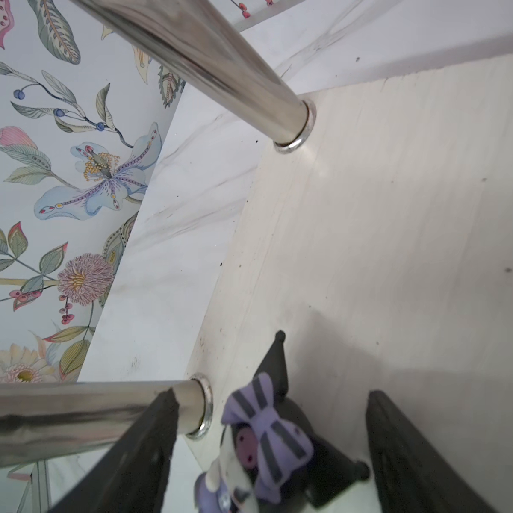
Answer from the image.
1. Taking rightward in the camera view as positive, is the sideways position of the chrome leg at column 47, row 413 minus that of the gripper positive or negative?
negative
2. To place a cup beside the standing figurine at column 265, row 444 on the side away from the chrome leg at column 47, row 413, should it go left or right of the standing figurine at column 265, row 444 in the image?
right
